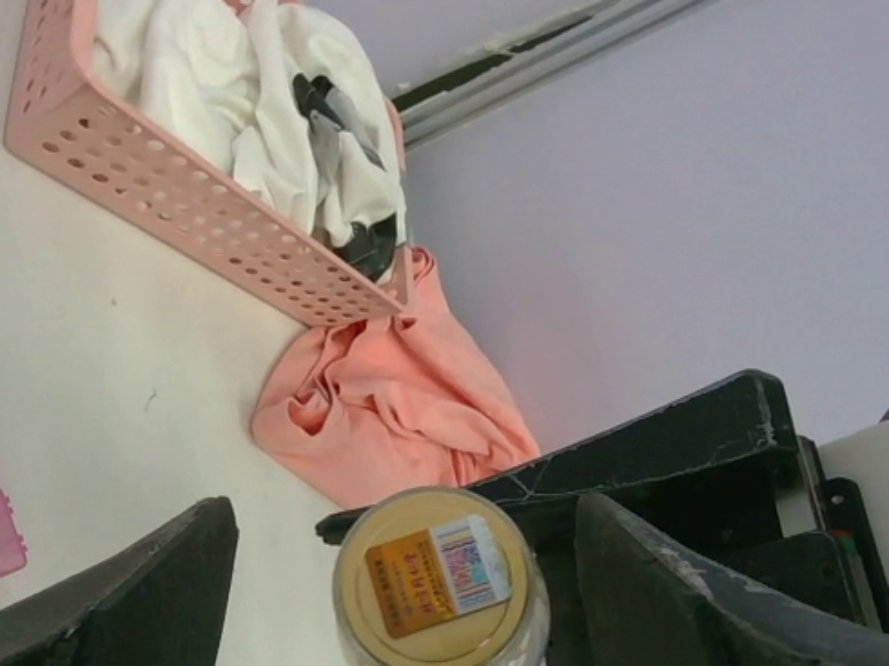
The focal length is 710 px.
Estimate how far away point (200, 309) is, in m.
0.468
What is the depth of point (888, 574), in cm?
15.2
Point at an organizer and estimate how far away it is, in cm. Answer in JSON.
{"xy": [89, 140], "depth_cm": 36.4}
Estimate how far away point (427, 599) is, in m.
0.135
